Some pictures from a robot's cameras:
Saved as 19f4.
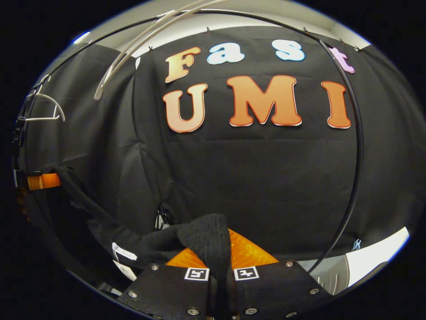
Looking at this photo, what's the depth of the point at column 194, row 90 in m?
~0.760 m
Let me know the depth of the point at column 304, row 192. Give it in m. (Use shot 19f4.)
~0.616 m
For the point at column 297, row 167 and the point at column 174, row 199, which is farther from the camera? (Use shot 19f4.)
The point at column 174, row 199
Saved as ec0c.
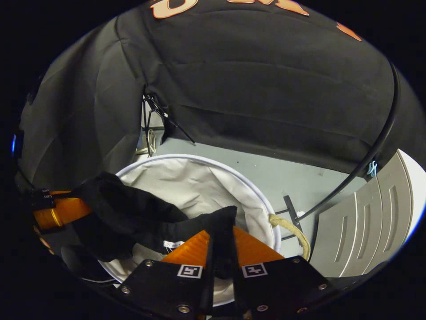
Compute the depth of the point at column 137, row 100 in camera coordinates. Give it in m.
~0.725 m
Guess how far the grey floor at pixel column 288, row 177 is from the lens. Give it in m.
~0.757 m
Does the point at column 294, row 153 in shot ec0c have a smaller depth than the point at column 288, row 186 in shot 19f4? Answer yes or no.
No
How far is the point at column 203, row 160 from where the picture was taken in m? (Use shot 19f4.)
~0.816 m
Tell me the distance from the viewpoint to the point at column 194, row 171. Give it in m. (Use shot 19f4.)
~0.857 m
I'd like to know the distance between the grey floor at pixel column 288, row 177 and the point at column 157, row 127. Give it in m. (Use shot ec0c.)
~1.023 m
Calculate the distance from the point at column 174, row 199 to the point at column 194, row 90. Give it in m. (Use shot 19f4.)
~0.862 m
